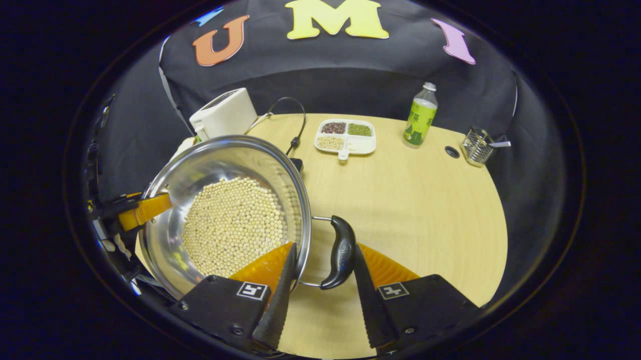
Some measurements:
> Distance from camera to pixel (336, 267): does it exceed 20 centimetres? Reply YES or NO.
NO
